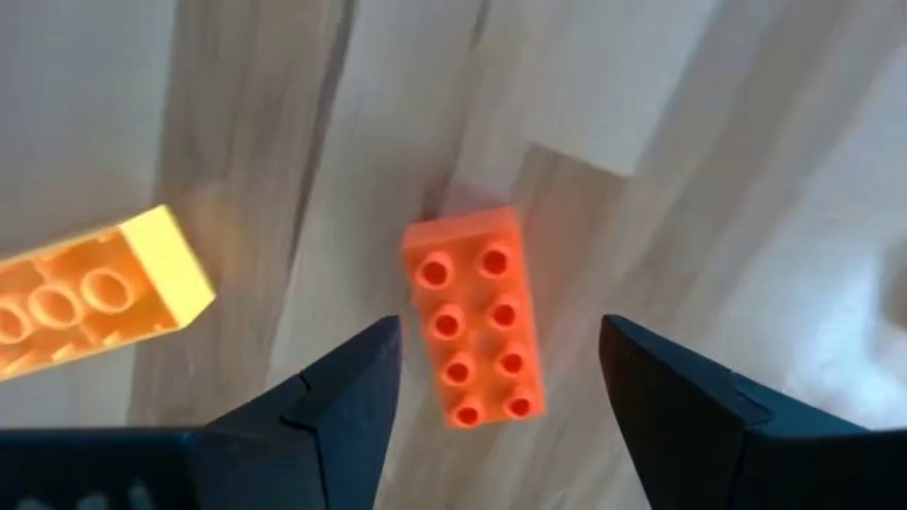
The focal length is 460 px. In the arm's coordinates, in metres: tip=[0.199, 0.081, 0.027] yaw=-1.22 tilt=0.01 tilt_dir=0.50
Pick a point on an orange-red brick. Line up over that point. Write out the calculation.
Orange-red brick: at (475, 319)
Going straight down, the gripper lands at: (503, 316)
Error right in the picture ≈ -0.007 m
Error up in the picture ≈ -0.002 m
Picture right, in the arm's axes = (cos(yaw), sin(yaw)) = (cos(-1.22), sin(-1.22)) = (0.344, -0.939)
Picture up, in the arm's axes = (-sin(yaw), cos(yaw)) = (0.939, 0.344)
Move = error right · picture right + error up · picture up = -0.007 · (0.344, -0.939) + (-0.002) · (0.939, 0.344) = (-0.004, 0.006) m
Goal = tip + move = (0.199, 0.081) + (-0.004, 0.006) = (0.195, 0.087) m
Length of the move = √((-0.004)² + 0.006²) = 0.007 m
Lined up already (within 0.02 m)? 0.007 < 0.02, so yes
